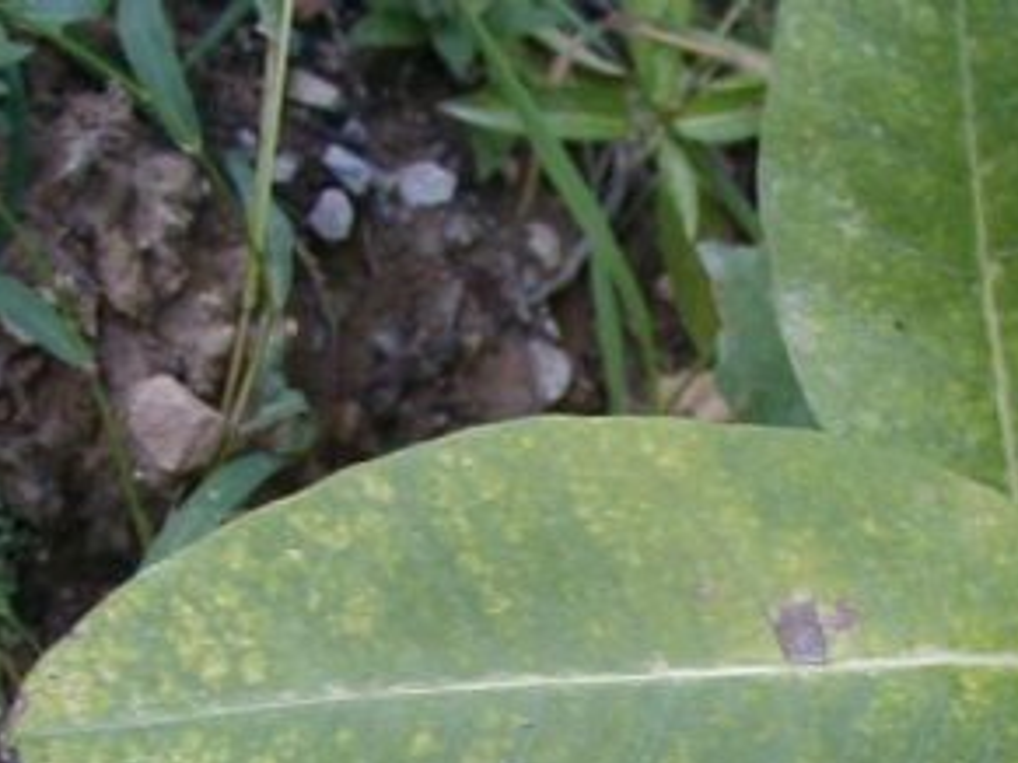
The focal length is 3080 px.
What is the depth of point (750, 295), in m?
0.543
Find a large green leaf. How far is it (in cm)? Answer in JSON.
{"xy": [592, 684], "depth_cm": 39.0}
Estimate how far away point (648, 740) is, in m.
0.391
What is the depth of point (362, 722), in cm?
38.2
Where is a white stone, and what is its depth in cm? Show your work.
Pixel: (169, 428)
Edge pixels: (138, 386), (201, 467)
Size in pixels = √((201 − 138)² + (467 − 386)²) = 103 px
Physical size ≈ 1.8 cm
Distance from the camera = focal length × physical size / size in pixels = 3080 × 1.8 / 103 = 53.8 cm
